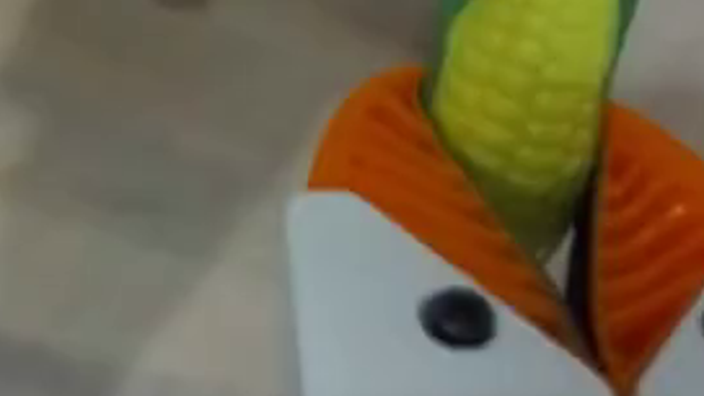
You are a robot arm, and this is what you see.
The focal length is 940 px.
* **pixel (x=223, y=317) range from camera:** 31.9 centimeters.
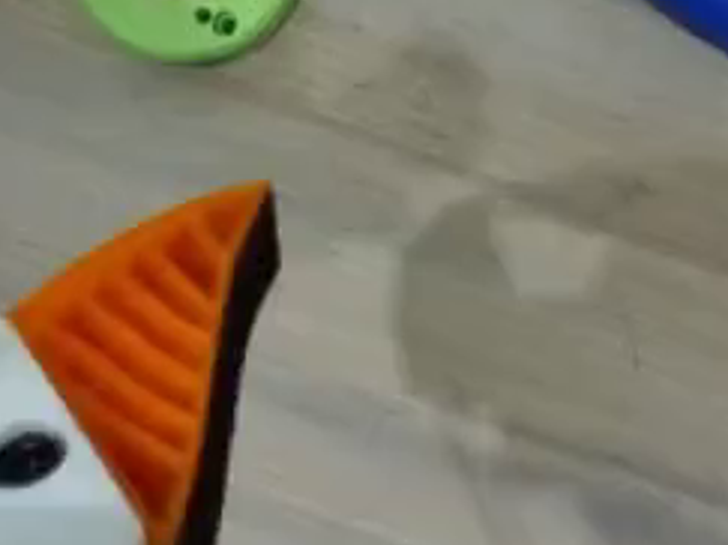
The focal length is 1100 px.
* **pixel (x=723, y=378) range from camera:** 43.4 centimeters.
